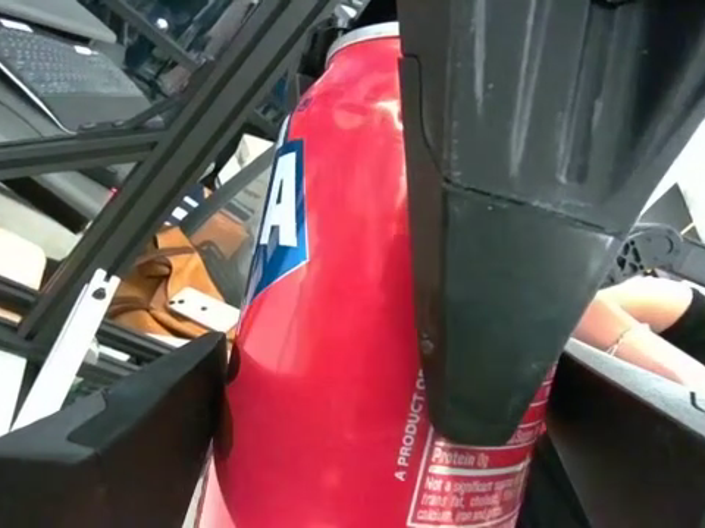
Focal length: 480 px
To line the gripper up with the red can, it needs to move 9 millimeters to the left.
Measured from the camera, the red can is 76 millimeters away.
